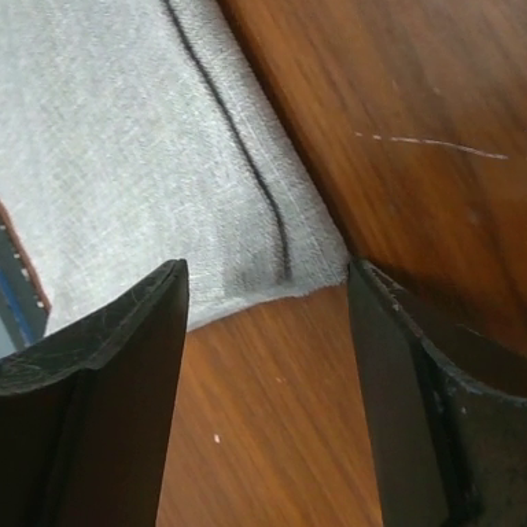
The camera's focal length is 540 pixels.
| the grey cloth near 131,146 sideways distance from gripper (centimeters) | left by 5.3 |
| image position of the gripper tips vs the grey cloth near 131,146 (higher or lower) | lower |
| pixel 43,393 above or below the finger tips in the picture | below |
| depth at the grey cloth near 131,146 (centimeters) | 20.7 |
